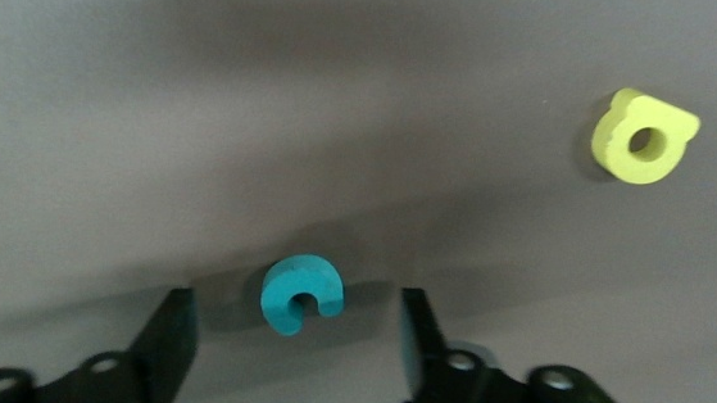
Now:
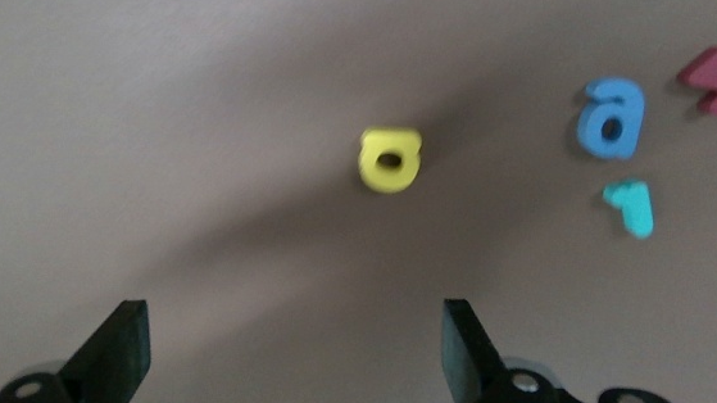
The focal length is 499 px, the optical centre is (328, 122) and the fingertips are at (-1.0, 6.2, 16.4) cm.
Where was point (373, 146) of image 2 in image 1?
[637, 115]
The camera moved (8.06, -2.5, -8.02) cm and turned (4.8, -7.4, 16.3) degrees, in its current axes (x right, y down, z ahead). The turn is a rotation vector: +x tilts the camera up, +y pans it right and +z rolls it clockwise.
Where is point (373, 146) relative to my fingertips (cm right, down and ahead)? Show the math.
Match in image 1: (637, 115)
Lens distortion: small
With the camera's turn undone = (637, 115) rotated by (-4.8, 7.4, -16.3) degrees = (721, 54)
Parallax in x = 721 - 373 = 348 px
Pixels from centre = 721 - 328 = 393 px
Depth = (focal length · move right - pixels from centre · move ahead) / parallax = (499 · 8.06 - 393 · (-8.02)) / 348 = (4021.94 - (-3151.86)) / 348 = 7173.8 / 348 = 20.6 cm
Right of the camera = (x - centre x) · depth / focal length = (373 - 328) · 20.6 / 499 = 1.9 cm
Down from the camera = (y - centre y) · depth / focal length = (146 - 122) · 20.6 / 499 = 1.0 cm
From the fingertips = (right, down, depth) - fingertips = (1.9, 1.0, 20.6) - (-1.0, 6.2, 16.4) = (2.9, -5.2, 4.2) cm
Would the fingertips close on that exact spot? no
